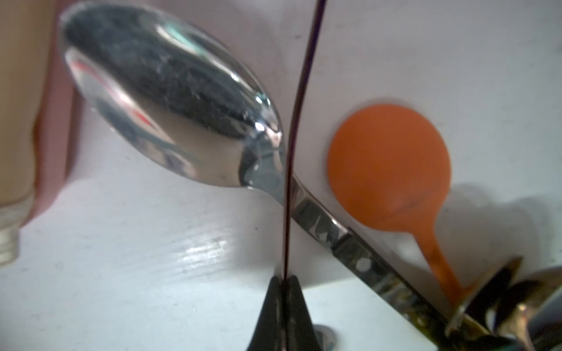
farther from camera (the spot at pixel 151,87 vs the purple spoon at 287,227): the purple spoon at 287,227
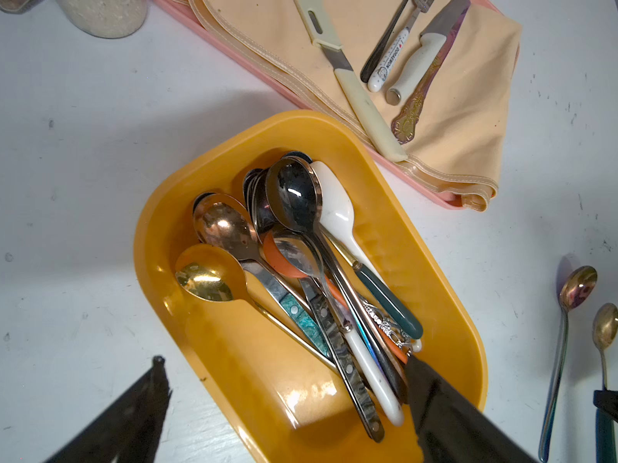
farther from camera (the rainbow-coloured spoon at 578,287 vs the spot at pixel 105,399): the rainbow-coloured spoon at 578,287
